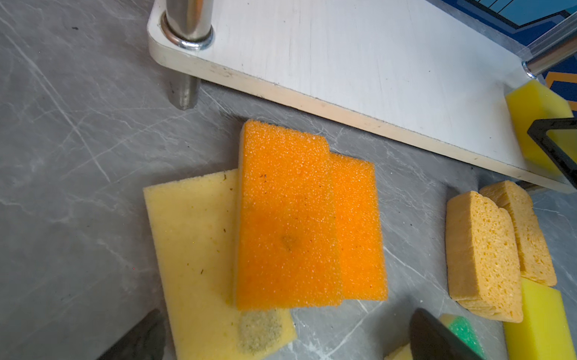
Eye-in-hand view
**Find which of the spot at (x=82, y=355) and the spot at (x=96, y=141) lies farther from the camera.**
The spot at (x=96, y=141) is farther.

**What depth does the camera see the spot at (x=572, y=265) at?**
Somewhere near 0.375 meters.

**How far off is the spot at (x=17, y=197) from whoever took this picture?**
Looks like 0.148 meters.

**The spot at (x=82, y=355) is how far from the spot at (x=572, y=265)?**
Roughly 0.584 meters.

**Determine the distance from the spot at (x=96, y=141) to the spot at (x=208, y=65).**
They're about 0.094 meters apart.

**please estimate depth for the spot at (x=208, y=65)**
Approximately 0.157 meters.

